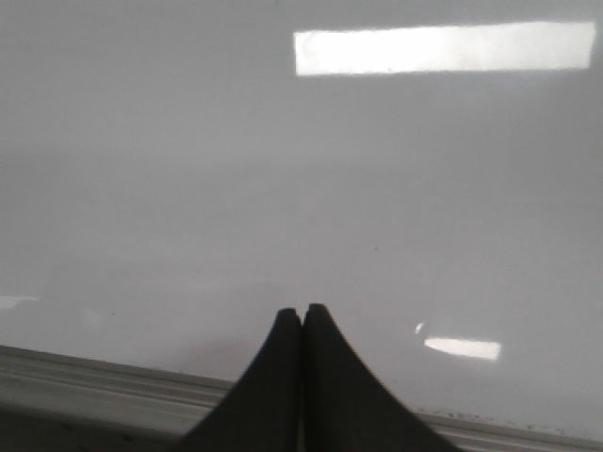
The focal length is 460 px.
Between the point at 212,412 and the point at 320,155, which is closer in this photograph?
the point at 212,412

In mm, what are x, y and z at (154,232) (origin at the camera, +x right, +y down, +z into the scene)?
(-55, 6, 170)

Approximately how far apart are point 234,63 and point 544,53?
10.9 cm

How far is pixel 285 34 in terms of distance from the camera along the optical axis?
6.63 inches

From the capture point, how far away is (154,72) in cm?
17.2

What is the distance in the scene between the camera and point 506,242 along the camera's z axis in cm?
15.6

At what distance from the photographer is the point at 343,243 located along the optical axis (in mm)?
162

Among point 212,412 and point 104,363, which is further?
point 104,363

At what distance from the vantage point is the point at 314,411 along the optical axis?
7.8 centimetres

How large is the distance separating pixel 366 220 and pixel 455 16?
0.078 m

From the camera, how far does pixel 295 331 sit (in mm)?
98

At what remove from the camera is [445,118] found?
0.161 meters

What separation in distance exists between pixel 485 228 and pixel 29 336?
167mm

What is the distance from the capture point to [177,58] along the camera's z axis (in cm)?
17.2

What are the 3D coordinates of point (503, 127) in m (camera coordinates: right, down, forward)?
(0.068, -0.030, 0.159)

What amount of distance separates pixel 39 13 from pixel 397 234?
0.532ft

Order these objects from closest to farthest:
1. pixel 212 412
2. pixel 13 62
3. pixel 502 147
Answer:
pixel 212 412 < pixel 502 147 < pixel 13 62

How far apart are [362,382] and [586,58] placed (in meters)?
0.142

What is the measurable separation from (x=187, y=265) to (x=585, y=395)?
0.136 m

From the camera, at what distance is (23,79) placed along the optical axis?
17.9cm

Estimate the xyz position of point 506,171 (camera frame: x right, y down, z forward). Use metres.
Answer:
(0.068, -0.015, 0.158)

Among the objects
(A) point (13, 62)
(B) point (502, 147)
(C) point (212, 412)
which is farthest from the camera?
(A) point (13, 62)
